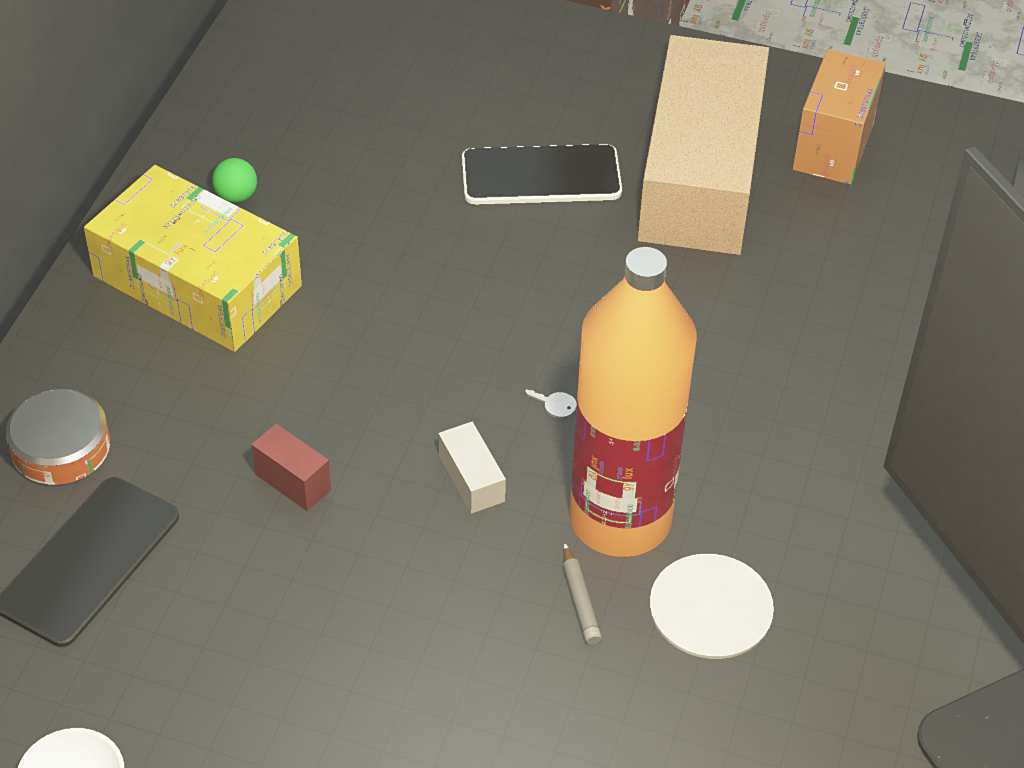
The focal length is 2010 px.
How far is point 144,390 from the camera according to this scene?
1.799 meters

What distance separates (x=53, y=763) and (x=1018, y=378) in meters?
0.780

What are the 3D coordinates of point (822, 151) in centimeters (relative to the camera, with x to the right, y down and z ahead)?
(30.4, -22.8, 197.0)

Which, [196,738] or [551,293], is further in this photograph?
[551,293]

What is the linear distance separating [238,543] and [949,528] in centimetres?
58.5

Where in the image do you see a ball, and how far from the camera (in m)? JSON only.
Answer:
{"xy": [234, 180], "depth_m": 1.924}

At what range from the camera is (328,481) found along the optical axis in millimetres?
1719

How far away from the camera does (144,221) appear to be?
6.048 ft

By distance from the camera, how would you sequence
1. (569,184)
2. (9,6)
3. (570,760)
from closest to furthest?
(570,760)
(9,6)
(569,184)

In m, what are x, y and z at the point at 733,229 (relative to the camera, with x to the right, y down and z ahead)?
(0.209, -0.146, 1.899)

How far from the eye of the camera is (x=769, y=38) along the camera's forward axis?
3297 millimetres

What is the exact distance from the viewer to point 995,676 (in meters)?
1.622

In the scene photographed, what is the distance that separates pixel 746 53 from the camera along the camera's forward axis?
1989mm

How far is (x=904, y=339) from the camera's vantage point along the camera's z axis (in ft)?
6.094

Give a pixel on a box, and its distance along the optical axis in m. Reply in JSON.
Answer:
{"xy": [194, 257], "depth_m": 1.815}

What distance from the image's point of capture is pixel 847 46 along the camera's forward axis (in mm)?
3287

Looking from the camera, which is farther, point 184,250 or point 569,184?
point 569,184

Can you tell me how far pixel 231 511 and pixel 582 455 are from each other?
31.4 cm

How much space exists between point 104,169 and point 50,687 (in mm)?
694
